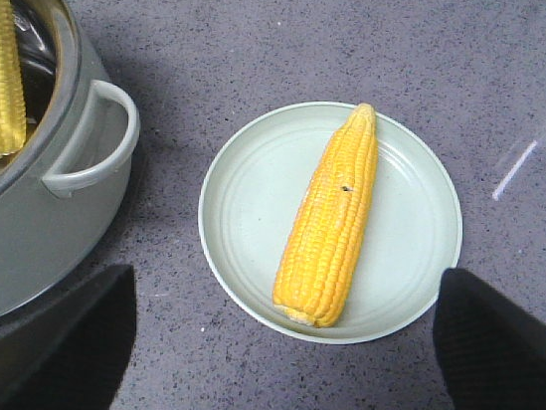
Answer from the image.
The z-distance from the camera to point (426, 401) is 33.6 centimeters.
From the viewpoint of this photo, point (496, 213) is 39.8 centimeters away.
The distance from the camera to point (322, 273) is 32.2 centimeters.
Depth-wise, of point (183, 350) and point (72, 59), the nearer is point (72, 59).
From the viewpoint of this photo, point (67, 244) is 32.2 centimeters away.
